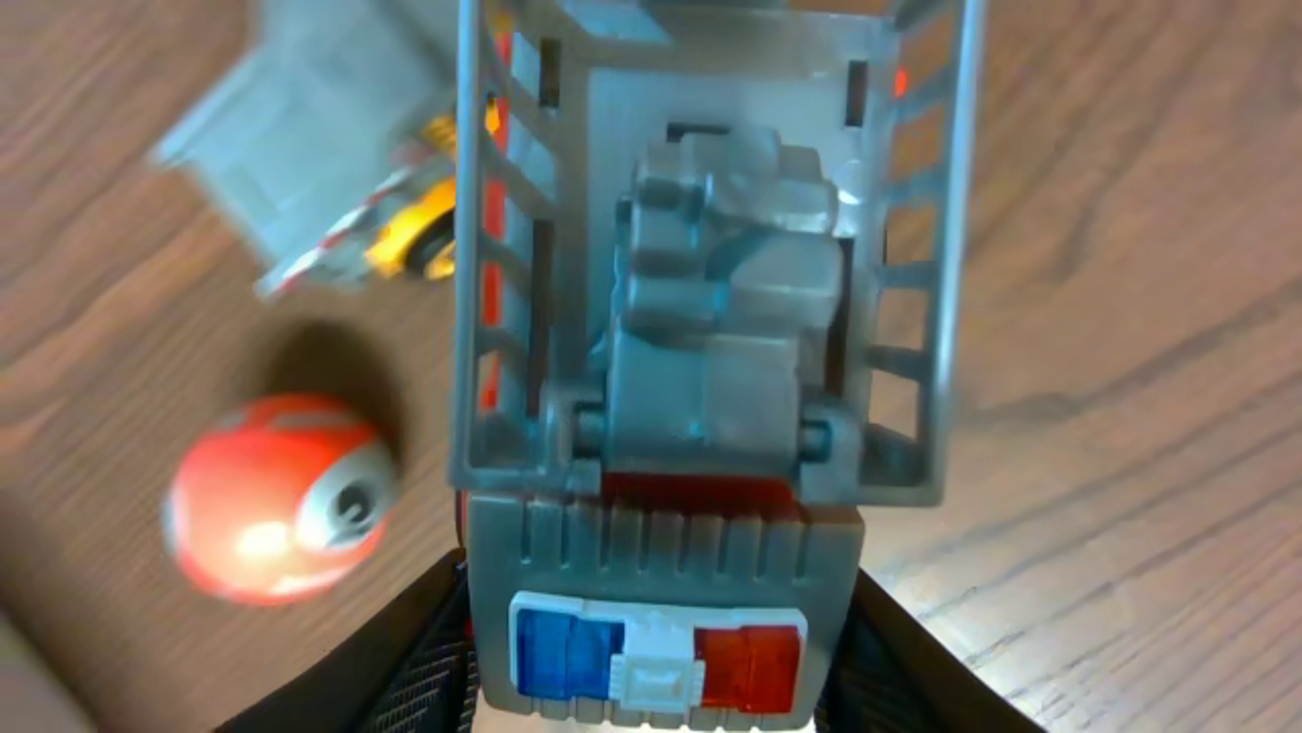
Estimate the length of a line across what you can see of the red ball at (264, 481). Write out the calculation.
Actual span ≈ 5.4 cm
Edge pixels: (220, 424), (339, 579)
Span in pixels = √((339 − 220)² + (579 − 424)²) = 195 px
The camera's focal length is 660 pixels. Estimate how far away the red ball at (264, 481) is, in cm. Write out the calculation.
Distance = focal length × actual span / span in pixels = 660 × 5.4 / 195 = 18.3 cm
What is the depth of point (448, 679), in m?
0.083
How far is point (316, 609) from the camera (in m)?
0.230
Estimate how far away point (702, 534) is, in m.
0.071
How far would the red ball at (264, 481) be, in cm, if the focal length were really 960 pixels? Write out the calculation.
Distance = focal length × actual span / span in pixels = 960 × 5.4 / 195 = 26.6 cm
